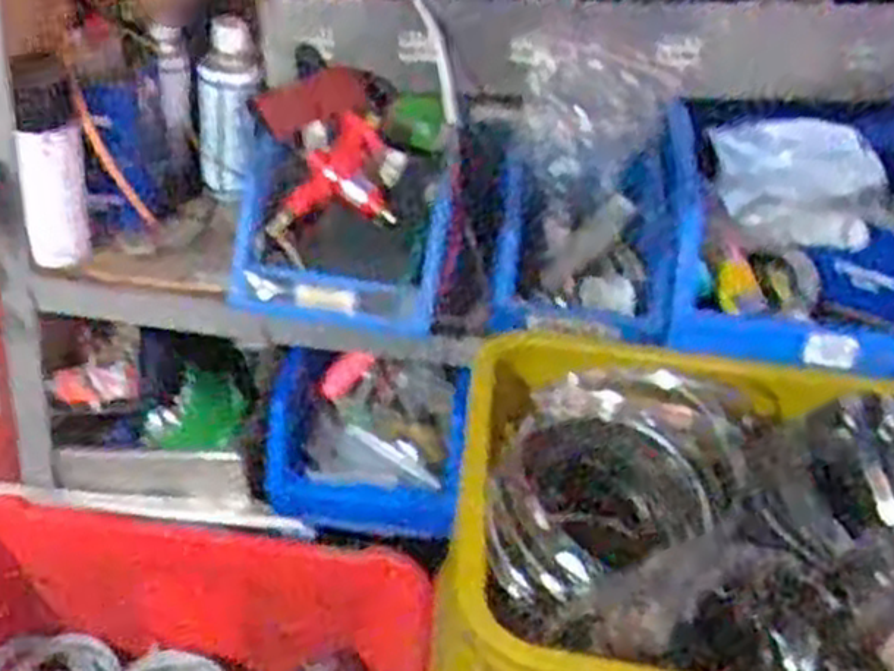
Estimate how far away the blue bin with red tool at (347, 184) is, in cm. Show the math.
Opposite edges: (341, 65), (341, 324)
Actual span across the line of sight ≈ 27.1 cm
Span in pixels = 324 − 65 = 259 px
Focal length ≈ 1120 px
Distance from the camera = focal length × actual span / span in pixels = 1120 × 27.1 / 259 = 117.2 cm
